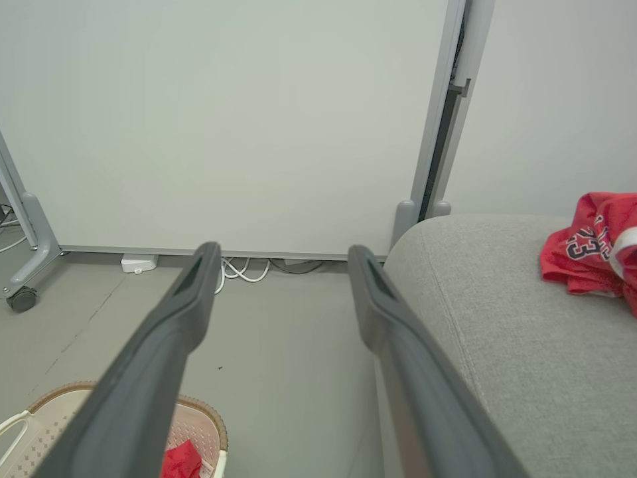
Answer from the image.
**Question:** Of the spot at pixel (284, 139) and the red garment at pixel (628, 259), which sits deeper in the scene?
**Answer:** The spot at pixel (284, 139)

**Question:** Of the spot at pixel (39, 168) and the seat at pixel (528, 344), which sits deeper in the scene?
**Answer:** The spot at pixel (39, 168)

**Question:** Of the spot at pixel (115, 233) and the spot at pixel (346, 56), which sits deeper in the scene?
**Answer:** The spot at pixel (115, 233)

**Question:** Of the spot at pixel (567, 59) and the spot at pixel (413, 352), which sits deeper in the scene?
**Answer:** The spot at pixel (567, 59)

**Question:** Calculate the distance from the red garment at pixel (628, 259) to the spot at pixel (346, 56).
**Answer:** 51.8 centimeters

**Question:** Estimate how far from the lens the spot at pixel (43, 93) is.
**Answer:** 61.8 centimeters

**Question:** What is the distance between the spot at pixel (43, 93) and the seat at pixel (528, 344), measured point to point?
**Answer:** 92.0 centimeters

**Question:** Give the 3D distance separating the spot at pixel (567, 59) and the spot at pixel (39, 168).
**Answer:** 113.7 centimeters

